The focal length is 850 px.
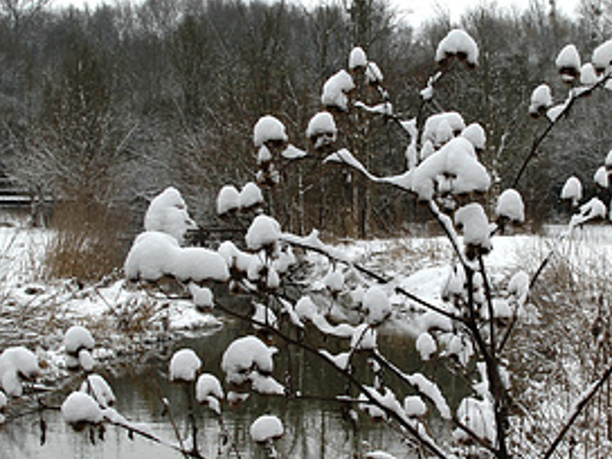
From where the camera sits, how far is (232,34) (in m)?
32.6

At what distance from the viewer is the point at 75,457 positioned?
6417 mm

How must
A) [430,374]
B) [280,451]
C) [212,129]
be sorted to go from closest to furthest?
[280,451], [430,374], [212,129]

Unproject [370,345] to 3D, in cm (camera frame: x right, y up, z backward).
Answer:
(12, -22, -161)

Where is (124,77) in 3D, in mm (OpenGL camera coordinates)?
(-7223, 6179, -36399)

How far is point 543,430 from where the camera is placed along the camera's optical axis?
427 centimetres

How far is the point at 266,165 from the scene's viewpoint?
1681 mm

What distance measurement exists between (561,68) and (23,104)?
39.9 metres

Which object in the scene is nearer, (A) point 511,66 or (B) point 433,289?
(B) point 433,289

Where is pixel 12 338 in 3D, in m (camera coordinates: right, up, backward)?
(-3.11, -1.19, -9.69)

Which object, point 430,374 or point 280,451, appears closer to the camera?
point 280,451

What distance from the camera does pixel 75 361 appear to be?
5.28ft

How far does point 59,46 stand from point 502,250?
3900 cm

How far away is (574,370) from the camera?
20.0 ft

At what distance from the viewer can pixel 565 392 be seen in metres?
5.22

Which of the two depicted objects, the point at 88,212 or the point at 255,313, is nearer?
the point at 255,313

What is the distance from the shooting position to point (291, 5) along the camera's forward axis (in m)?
38.8

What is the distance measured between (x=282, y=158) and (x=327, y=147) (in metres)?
0.13

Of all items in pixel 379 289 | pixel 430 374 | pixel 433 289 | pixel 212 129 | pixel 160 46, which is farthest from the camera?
pixel 160 46

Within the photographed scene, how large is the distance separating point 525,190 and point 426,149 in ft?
68.2

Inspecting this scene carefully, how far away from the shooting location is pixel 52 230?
13017mm

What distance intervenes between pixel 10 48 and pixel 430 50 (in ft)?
103

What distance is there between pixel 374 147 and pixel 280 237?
17.5 m
